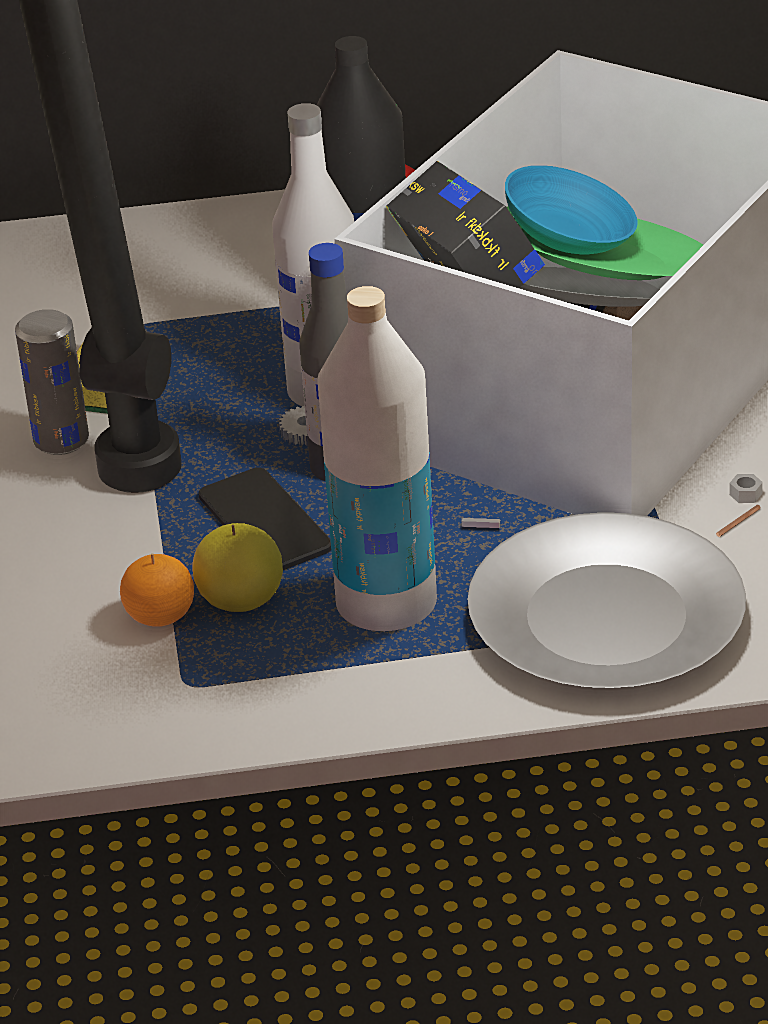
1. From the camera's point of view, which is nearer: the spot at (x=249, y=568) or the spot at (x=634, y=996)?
The spot at (x=249, y=568)
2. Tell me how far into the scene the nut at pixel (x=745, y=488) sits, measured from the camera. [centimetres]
About 239 centimetres
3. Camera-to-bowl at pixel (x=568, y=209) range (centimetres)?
About 251 centimetres
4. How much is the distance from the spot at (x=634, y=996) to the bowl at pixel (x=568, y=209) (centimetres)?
About 86 centimetres
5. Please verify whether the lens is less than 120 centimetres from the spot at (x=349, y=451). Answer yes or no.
No
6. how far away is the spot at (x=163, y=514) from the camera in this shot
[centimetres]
About 243 centimetres
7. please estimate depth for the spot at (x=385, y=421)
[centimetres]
About 215 centimetres
